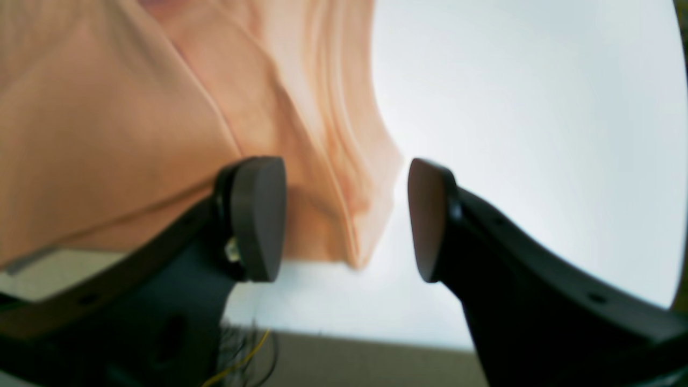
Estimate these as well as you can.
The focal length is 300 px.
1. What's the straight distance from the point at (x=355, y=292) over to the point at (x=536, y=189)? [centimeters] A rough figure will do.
12
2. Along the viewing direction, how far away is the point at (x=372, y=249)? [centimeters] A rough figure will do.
17
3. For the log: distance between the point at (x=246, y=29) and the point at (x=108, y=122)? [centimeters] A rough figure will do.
9
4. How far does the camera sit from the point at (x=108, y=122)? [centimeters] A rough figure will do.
16
